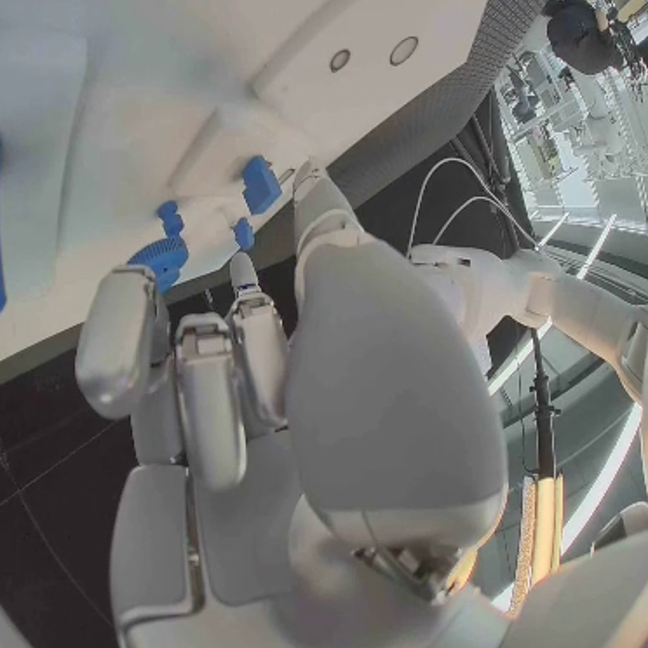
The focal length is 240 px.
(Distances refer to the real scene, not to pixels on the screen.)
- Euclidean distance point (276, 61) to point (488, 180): 73.6 cm
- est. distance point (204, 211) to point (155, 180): 7.0 cm
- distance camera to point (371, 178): 43.2 cm
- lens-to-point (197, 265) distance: 27.7 cm
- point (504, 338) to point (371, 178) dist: 124.1 cm
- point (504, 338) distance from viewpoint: 115.0 cm
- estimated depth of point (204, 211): 16.6 cm
